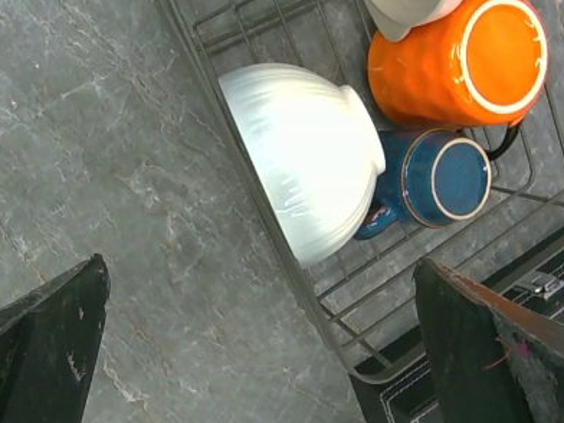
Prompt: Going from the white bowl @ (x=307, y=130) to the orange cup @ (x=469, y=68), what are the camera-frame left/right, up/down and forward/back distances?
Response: right: 3.9 in / up: 1.7 in / forward: 2.3 in

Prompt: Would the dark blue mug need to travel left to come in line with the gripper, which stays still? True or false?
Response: true

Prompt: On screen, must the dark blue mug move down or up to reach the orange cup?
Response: up

